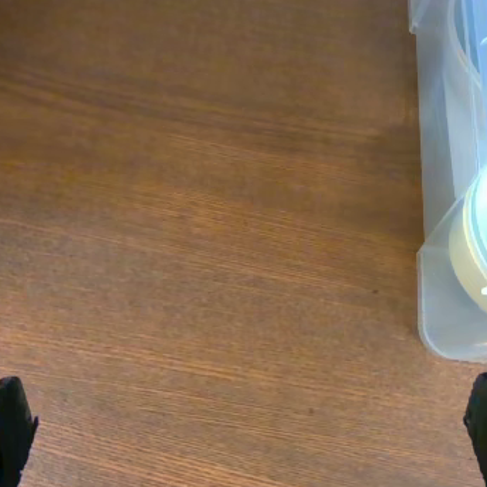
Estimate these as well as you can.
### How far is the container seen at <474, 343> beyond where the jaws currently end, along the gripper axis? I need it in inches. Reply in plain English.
Counting only the direction the gripper points, the container seen at <474, 343> is ahead of the jaw tips by 6.0 in.

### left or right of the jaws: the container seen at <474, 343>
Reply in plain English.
Relative to my fingers, the container seen at <474, 343> is on my right.

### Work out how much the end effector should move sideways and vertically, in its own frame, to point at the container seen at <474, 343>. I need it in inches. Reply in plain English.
In the end effector's frame, pointing the fingers straight at the container seen at <474, 343> calls for a shift of 5.3 in right and 4.3 in down.

